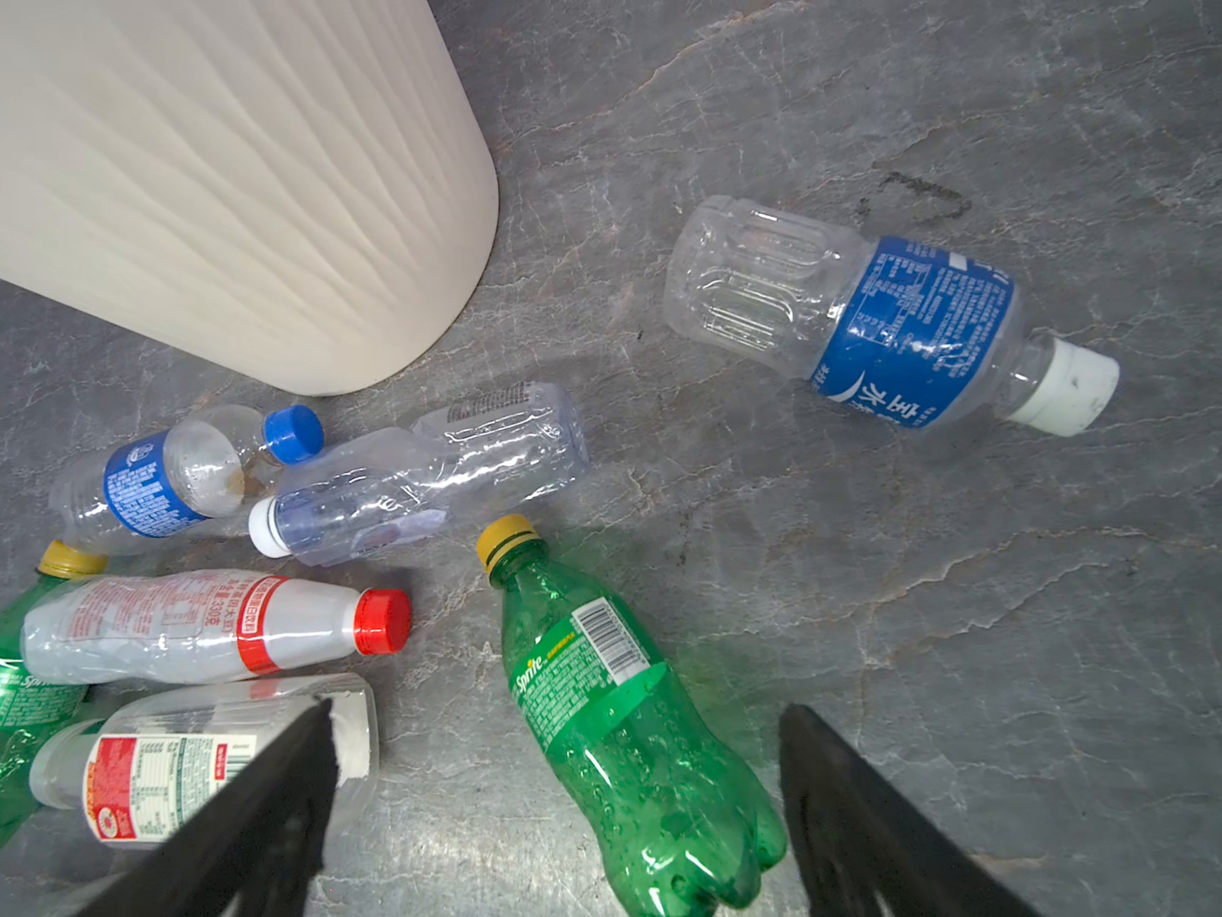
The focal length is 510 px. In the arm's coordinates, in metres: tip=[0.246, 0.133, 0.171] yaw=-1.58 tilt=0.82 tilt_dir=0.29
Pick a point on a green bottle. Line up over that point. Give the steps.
Green bottle: pixel (677, 807)
Spot straight below the gripper: (638, 675)
Gap right in the picture ~ 0.011 m
Gap up in the picture ~ -0.037 m
Picture right, in the arm's axes = (cos(yaw), sin(yaw)) = (cos(-1.58), sin(-1.58)) = (-0.009, -1.000)
Picture up, in the arm's axes = (-sin(yaw), cos(yaw)) = (1.000, -0.009)
Move = gap right * picture right + gap up * picture up = 0.011 * (-0.009, -1.000) + (-0.037) * (1.000, -0.009) = (-0.037, -0.011) m
Target = tip + move = (0.246, 0.133) + (-0.037, -0.011) = (0.209, 0.122) m
Distance to move = sqrt((-0.037)**2 + (-0.011)**2) = 0.039 m
Lined up already (within 0.02 m)? 0.039 >= 0.02, so no
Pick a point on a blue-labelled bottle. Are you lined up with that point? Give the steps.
Blue-labelled bottle: pixel (886, 319)
Spot straight below the gripper: (638, 675)
Gap right in the picture ~ 0.099 m
Gap up in the picture ~ 0.117 m
Picture right, in the arm's axes = (cos(yaw), sin(yaw)) = (cos(-1.58), sin(-1.58)) = (-0.009, -1.000)
Picture up, in the arm's axes = (-sin(yaw), cos(yaw)) = (1.000, -0.009)
Move = gap right * picture right + gap up * picture up = 0.099 * (-0.009, -1.000) + 0.117 * (1.000, -0.009) = (0.116, -0.100) m
Target = tip + move = (0.246, 0.133) + (0.116, -0.100) = (0.362, 0.033) m
Distance to move = sqrt(0.116**2 + (-0.100)**2) = 0.153 m
Lined up (within 0.02 m)? 0.153 >= 0.02, so no
